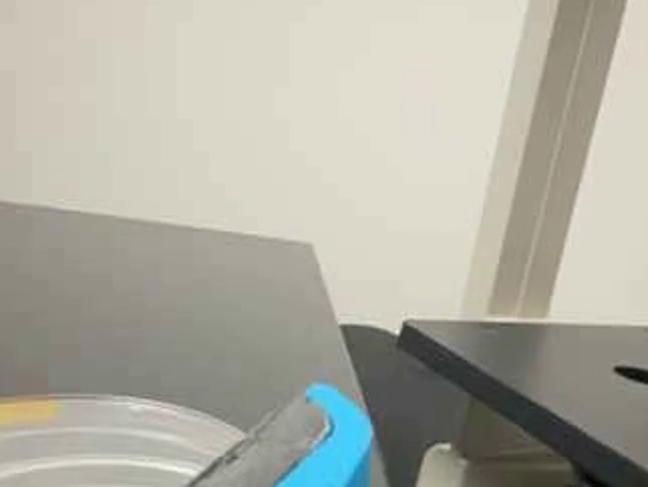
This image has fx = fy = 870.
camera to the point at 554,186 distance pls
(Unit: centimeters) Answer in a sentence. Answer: Measured from the camera, the point at 554,186 is 30.2 centimeters away.
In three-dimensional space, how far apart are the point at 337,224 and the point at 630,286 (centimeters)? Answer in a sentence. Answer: The real-world distance between the point at 337,224 and the point at 630,286 is approximately 29.4 centimeters.
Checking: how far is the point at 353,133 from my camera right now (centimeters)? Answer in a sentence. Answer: Along the camera's viewing axis, the point at 353,133 is 82.4 centimeters out.
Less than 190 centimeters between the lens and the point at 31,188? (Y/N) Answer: Y
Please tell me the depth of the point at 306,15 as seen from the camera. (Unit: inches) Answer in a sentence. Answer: From the viewpoint of this photo, the point at 306,15 is 31.6 inches away.
